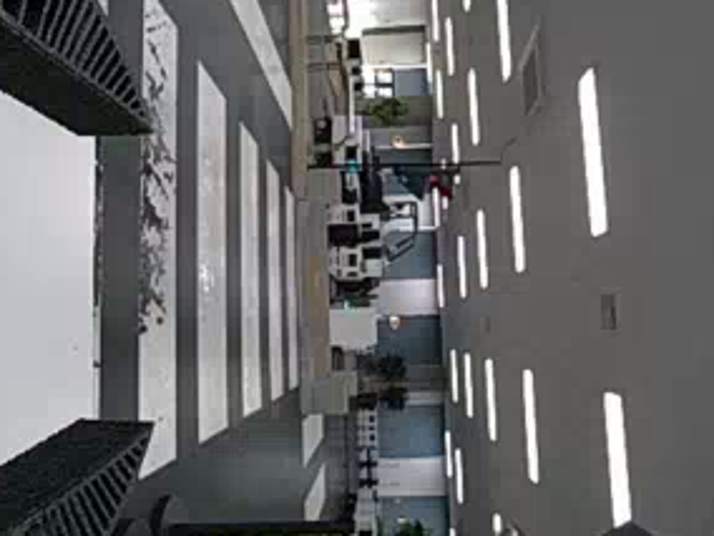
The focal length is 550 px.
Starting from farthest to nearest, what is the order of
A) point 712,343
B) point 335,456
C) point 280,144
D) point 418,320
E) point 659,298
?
point 418,320 > point 335,456 > point 280,144 > point 659,298 > point 712,343

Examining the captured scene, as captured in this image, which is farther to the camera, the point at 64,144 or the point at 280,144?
the point at 280,144

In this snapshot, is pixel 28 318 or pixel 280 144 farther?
pixel 280 144

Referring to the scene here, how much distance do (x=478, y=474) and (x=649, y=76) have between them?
7975 millimetres

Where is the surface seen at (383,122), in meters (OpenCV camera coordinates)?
(0.646, -3.635, 13.666)

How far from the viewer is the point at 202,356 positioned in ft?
10.345

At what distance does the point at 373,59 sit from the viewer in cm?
1297.1

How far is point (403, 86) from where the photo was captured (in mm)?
13438

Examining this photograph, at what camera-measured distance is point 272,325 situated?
5107mm

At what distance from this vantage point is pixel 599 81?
4.085m

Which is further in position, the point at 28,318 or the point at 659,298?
the point at 659,298

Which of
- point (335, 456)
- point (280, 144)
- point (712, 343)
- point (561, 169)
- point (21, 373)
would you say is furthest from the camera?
point (335, 456)

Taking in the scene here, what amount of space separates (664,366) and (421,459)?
12.328 metres

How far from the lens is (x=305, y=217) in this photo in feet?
23.439

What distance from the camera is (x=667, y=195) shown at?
3169 mm

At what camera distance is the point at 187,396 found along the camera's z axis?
113.58 inches

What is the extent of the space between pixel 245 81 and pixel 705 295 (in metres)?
3.520

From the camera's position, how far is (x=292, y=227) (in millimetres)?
6423

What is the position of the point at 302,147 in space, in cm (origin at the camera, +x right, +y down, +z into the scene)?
(-67.1, -148.7, 673.7)

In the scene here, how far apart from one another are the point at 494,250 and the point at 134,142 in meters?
6.320

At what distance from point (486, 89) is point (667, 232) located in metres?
5.432

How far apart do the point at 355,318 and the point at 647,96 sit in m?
6.152

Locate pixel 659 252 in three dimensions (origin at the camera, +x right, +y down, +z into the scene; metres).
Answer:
(1.802, -0.090, 3.267)
